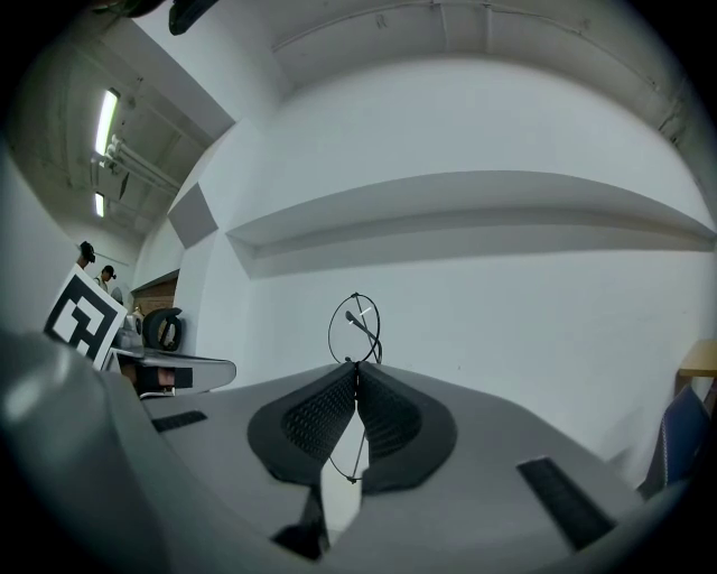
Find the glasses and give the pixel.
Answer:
(354, 326)

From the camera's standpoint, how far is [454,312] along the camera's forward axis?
0.349 meters

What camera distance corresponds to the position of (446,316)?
0.353 metres

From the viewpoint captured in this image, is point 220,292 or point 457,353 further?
point 220,292

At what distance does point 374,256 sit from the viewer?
434mm

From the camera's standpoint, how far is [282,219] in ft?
1.449

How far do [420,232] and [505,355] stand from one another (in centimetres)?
35.5

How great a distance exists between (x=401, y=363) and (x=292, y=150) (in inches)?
28.70

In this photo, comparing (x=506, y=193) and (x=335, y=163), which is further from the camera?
(x=335, y=163)

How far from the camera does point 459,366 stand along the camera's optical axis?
12.70 inches

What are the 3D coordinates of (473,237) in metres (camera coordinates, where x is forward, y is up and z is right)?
(0.362, 0.119, 0.274)

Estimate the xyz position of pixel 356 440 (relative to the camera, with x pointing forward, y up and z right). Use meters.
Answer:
(0.354, -0.406, -0.011)

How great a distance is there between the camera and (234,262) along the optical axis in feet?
1.732

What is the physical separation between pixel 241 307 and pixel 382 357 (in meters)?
0.523

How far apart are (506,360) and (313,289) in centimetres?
52.1

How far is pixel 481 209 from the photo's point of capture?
0.357m

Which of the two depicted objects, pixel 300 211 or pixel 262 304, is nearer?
pixel 300 211

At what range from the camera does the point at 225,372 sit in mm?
133
